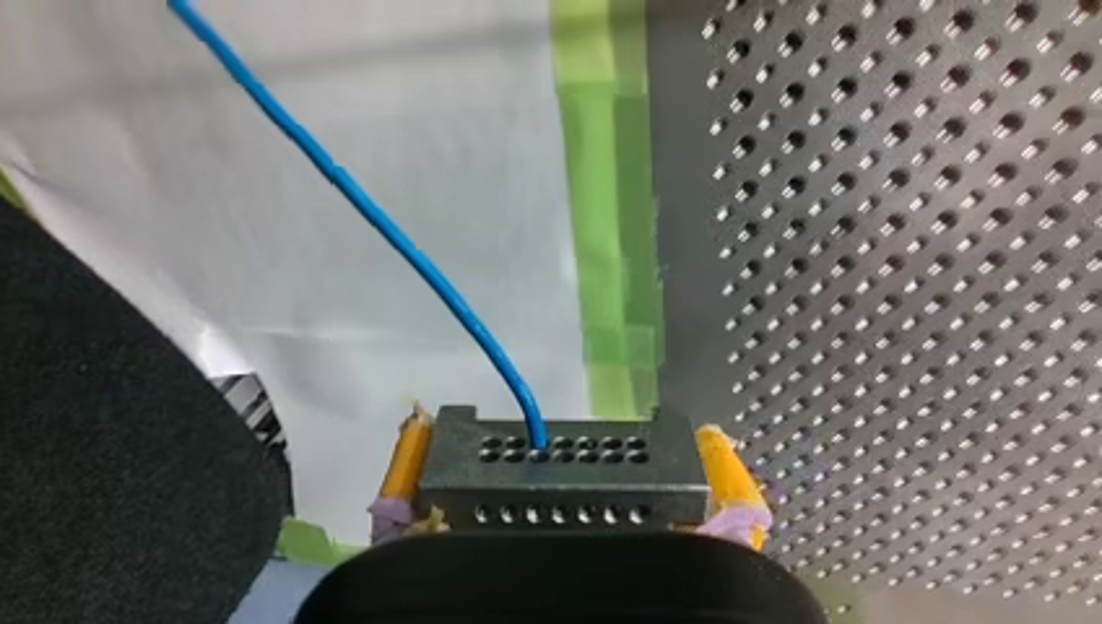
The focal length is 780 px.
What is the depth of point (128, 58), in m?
0.419
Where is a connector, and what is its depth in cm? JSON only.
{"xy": [560, 466], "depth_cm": 11.5}
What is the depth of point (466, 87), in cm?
36.7
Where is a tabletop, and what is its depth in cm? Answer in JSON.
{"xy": [910, 261], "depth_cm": 34.7}
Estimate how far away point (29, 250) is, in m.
0.508
